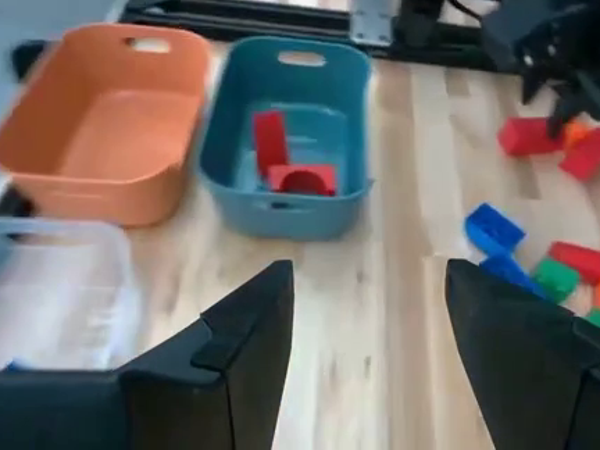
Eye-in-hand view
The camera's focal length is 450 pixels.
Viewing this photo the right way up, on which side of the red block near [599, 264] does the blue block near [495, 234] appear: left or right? left
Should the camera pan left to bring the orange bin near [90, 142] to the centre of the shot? yes
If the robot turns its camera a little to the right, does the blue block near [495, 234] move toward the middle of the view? yes
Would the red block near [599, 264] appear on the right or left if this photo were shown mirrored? left
